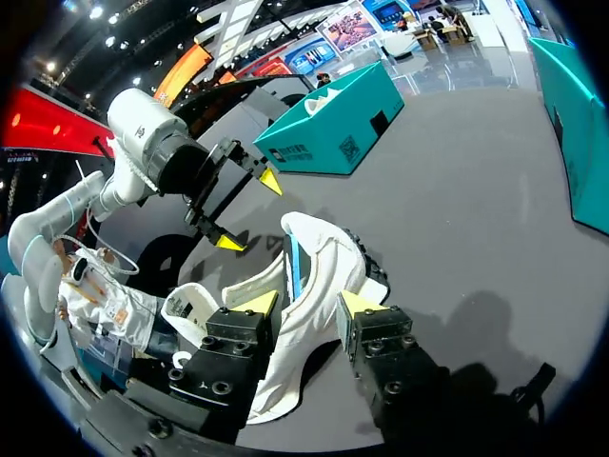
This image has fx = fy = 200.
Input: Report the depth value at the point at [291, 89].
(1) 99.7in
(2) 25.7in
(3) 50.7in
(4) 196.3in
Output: 1
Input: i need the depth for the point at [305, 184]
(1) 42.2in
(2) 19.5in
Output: 2
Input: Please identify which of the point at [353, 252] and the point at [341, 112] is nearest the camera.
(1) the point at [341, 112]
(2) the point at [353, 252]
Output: 2
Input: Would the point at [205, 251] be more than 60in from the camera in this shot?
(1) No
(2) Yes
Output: 1
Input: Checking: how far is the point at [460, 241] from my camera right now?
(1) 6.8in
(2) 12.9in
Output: 1
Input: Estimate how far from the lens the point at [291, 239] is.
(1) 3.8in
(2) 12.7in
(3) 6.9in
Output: 3
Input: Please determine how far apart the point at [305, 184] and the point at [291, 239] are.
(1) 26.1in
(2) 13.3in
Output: 2
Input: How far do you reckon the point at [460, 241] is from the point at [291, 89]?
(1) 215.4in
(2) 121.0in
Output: 2
